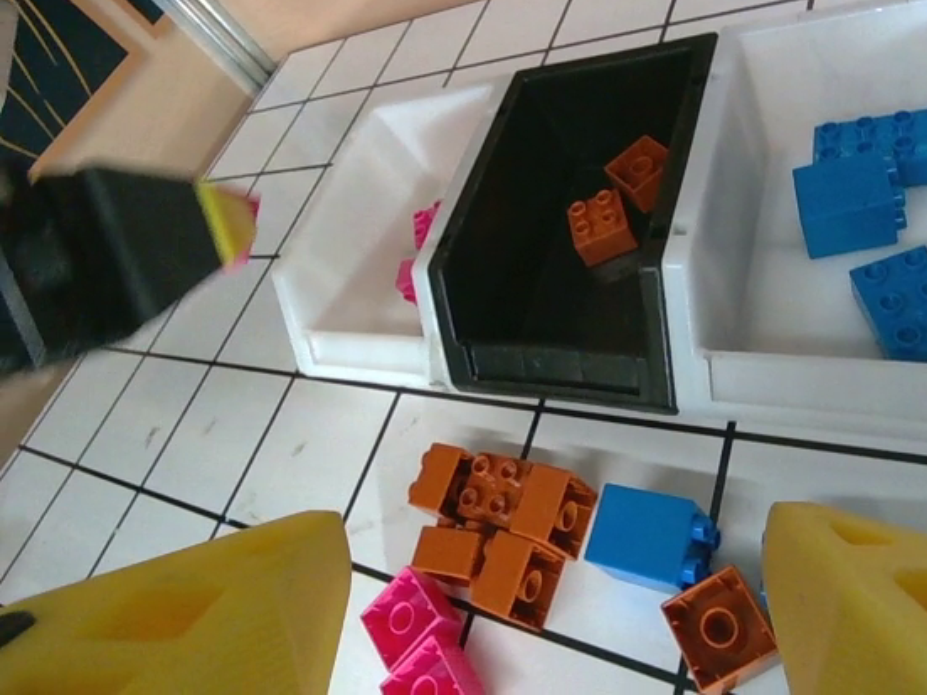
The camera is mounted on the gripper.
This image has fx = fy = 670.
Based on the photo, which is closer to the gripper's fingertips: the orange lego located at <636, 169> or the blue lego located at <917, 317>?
The blue lego
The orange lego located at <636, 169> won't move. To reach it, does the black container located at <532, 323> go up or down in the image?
Up
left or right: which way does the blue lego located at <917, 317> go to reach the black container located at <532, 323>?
Left
